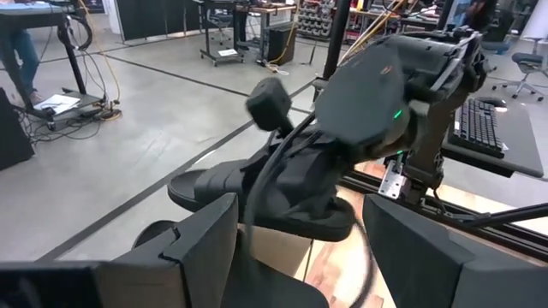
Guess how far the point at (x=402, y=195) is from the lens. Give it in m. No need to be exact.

0.74m.

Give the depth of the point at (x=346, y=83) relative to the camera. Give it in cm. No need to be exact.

22cm.

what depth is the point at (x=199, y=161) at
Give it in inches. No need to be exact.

89in.

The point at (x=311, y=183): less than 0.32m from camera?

Yes.

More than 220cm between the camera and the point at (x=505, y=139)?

No.

